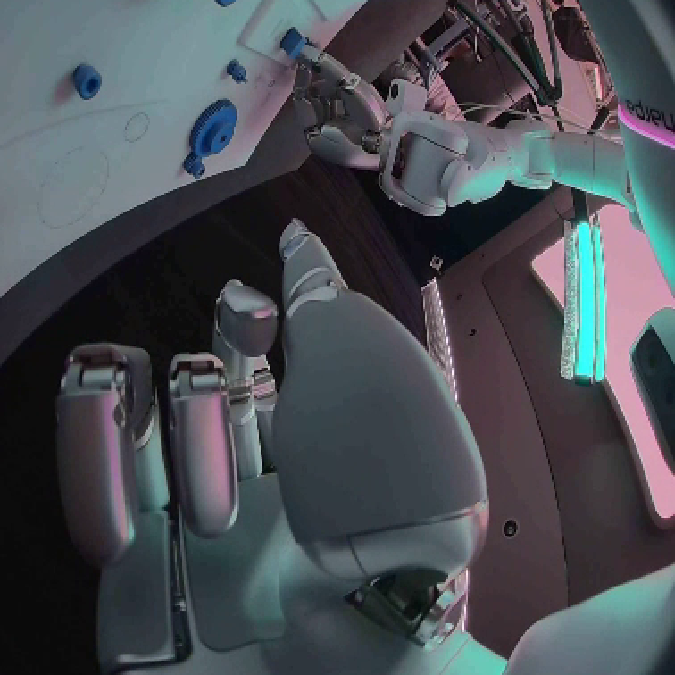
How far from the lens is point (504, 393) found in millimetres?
1739

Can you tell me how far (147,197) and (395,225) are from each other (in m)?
2.793

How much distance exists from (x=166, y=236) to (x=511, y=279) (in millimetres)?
2873

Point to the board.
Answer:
(40, 152)

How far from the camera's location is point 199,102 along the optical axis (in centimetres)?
15.5

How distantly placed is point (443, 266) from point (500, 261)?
74.4 centimetres

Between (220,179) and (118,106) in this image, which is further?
(220,179)

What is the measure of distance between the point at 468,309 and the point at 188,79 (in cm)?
274.7

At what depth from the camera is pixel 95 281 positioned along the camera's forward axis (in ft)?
0.643

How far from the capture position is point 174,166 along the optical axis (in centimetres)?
19.5

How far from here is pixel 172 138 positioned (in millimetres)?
160

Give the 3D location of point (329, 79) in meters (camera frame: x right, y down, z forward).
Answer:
(0.000, -0.237, 0.216)

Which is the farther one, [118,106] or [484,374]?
[484,374]

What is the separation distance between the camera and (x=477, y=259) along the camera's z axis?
2.661 m

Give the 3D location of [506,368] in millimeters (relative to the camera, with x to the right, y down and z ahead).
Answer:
(1468, 219, 1829)

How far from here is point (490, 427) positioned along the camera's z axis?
1.682 meters

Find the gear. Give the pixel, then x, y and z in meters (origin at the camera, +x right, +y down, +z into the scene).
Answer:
(211,124), at (-0.121, -0.174, 0.182)

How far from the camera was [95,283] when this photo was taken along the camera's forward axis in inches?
7.70

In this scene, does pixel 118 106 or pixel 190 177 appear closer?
pixel 118 106
